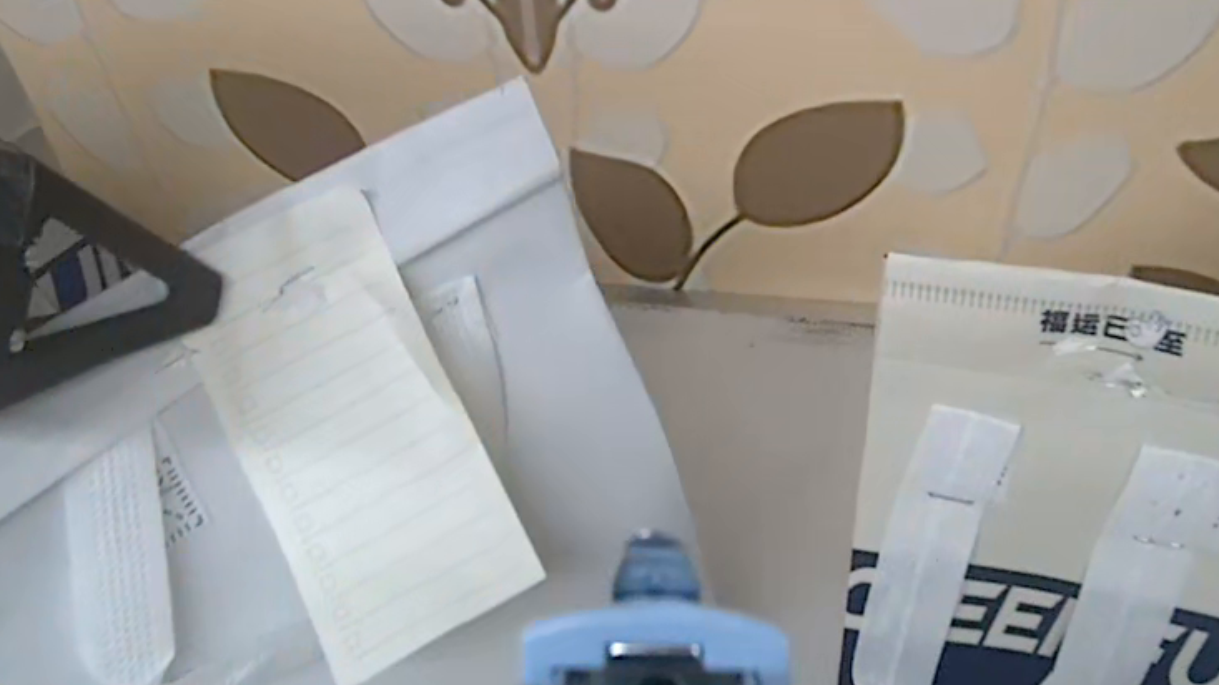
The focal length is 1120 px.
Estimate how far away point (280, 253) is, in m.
0.346
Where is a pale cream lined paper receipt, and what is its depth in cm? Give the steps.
Position in the image: (396, 524)
Opposite edges: (248, 227), (443, 631)
Span in pixels = sqrt((443 - 248)^2 + (631 - 227)^2) = 449 px
True span ≈ 13.1 cm
Distance from the camera = focal length * true span / span in pixels = 1120 * 13.1 / 449 = 32.7 cm
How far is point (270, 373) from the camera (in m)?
0.340
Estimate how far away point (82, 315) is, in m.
0.323
